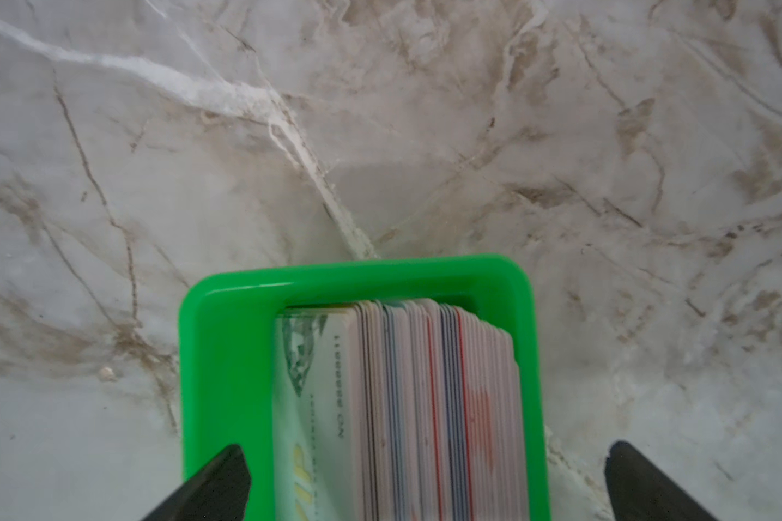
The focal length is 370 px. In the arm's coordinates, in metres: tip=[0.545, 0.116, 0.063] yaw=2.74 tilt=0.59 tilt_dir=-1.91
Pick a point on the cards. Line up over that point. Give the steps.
Cards: pixel (422, 440)
Spot straight below the gripper: (431, 459)
Gap right in the picture ~ -0.003 m
Gap up in the picture ~ 0.004 m
Picture right, in the arm's axes = (cos(yaw), sin(yaw)) = (cos(2.74), sin(2.74)) = (-0.920, 0.391)
Picture up, in the arm's axes = (-sin(yaw), cos(yaw)) = (-0.391, -0.920)
Move = gap right * picture right + gap up * picture up = -0.003 * (-0.920, 0.391) + 0.004 * (-0.391, -0.920) = (0.001, -0.005) m
New position = tip + move = (0.545, 0.116) + (0.001, -0.005) = (0.546, 0.111) m
Distance to move = sqrt(0.001**2 + (-0.005)**2) = 0.005 m
Lined up to begin with (within 0.02 m)? 0.005 < 0.02, so yes
